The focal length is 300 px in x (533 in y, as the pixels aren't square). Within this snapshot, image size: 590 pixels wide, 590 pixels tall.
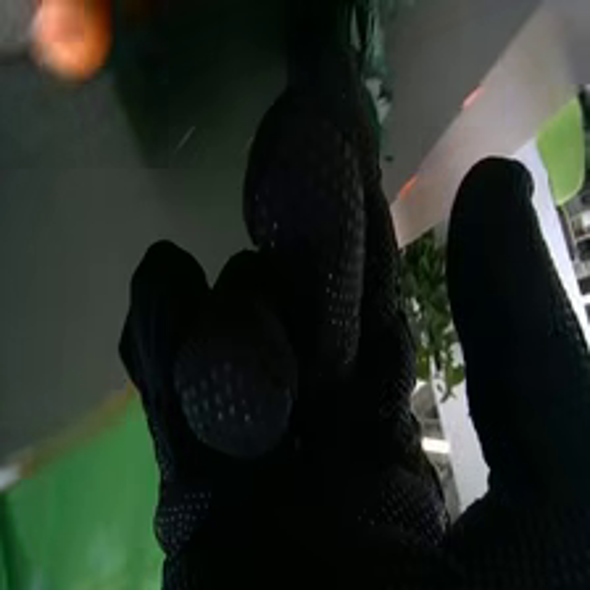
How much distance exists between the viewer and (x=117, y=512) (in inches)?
47.01

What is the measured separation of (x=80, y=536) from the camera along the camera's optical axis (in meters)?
1.149

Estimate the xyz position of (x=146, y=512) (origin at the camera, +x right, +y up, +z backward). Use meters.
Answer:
(-0.629, -0.512, -1.225)

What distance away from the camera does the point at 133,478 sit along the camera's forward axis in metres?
1.227

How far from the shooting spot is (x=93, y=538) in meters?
1.158

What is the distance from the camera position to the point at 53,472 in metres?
1.158

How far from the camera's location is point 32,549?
3.630ft

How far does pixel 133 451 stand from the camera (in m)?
1.245

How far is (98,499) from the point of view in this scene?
3.881 feet

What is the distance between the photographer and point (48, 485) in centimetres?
114.7
